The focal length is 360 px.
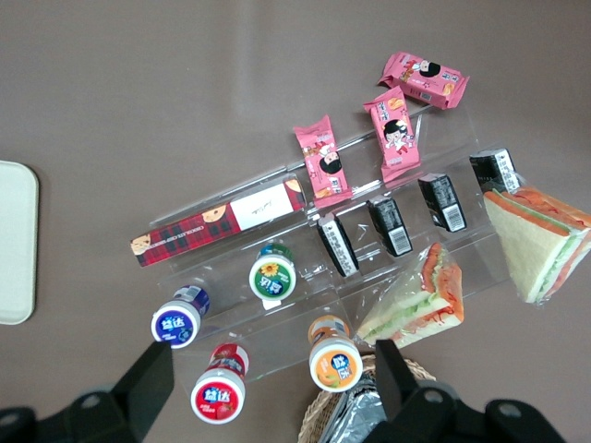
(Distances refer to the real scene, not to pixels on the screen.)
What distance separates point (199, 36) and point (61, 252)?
412 mm

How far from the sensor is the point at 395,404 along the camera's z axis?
0.359ft

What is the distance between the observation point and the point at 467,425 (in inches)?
3.63

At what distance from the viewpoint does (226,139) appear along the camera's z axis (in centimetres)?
56.0

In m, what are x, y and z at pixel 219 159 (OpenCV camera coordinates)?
(-0.127, -0.100, 0.564)

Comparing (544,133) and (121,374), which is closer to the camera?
(544,133)

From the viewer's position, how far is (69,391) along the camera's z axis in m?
0.612

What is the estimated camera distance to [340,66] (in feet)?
1.801

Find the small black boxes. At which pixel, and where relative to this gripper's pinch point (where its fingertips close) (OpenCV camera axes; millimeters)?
[389, 225], offset (120, -49, 283)

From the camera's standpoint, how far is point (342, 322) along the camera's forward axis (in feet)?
1.437

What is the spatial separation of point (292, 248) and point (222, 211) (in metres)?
0.138

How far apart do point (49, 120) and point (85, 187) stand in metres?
0.116

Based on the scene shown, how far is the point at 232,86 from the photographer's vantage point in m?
0.549

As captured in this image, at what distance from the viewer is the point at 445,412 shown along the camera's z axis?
0.294 feet

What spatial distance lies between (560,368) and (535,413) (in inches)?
27.59

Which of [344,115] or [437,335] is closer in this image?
[344,115]

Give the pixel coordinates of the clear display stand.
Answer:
(304, 276)

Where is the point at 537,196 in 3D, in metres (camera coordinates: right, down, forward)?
(0.268, -0.029, 0.396)

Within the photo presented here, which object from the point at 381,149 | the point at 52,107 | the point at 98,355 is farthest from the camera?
the point at 98,355
